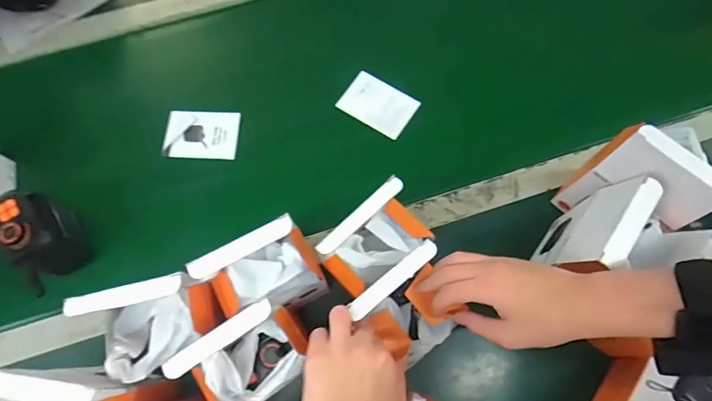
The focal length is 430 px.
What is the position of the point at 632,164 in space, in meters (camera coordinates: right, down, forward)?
(0.275, -0.036, 0.428)

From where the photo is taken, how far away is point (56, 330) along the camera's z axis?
0.508 metres

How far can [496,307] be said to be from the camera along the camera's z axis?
13.80 inches

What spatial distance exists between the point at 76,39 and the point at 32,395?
1.789 ft

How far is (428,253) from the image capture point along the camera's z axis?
36.3cm

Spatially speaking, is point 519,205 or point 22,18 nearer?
point 519,205

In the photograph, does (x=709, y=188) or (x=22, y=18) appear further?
(x=22, y=18)

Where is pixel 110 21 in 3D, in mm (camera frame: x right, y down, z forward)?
(-379, -277, 664)

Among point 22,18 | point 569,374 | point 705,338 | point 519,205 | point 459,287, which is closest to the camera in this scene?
point 705,338

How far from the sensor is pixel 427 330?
396mm

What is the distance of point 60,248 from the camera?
48.5 centimetres

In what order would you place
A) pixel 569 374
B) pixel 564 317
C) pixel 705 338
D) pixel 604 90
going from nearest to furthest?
pixel 705 338, pixel 564 317, pixel 569 374, pixel 604 90

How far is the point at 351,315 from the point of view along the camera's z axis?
0.341 m

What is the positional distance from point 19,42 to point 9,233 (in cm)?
36.1

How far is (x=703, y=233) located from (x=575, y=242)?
0.327 ft

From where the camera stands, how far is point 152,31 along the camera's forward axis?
26.57 inches

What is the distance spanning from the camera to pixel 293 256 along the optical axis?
39.4 centimetres

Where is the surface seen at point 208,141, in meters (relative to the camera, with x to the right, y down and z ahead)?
(-0.206, -0.082, 0.602)

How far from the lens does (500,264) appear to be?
0.353 meters

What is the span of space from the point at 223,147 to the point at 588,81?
897mm

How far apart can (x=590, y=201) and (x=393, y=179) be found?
0.227 metres

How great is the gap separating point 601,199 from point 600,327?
0.161m

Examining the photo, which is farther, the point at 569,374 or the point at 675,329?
the point at 569,374
